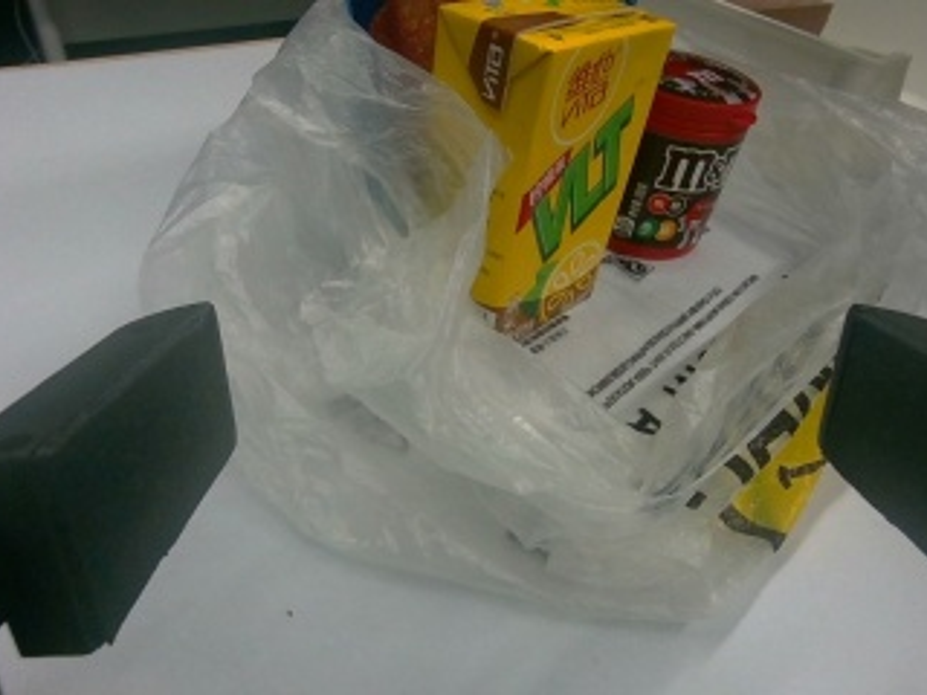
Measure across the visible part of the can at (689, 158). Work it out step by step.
Actual size ≈ 8.4 cm
Edges: (658, 259), (718, 66)
Size in pixels = √((718 - 658)² + (259 - 66)²) = 202 px
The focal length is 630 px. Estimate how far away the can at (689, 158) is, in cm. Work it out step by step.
Distance = focal length × actual size / size in pixels = 630 × 8.4 / 202 = 26.2 cm
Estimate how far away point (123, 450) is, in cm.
6.5
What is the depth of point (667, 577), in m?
0.163
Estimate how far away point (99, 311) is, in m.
0.220
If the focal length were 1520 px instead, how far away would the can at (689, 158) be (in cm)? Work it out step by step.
Distance = focal length × actual size / size in pixels = 1520 × 8.4 / 202 = 63.2 cm
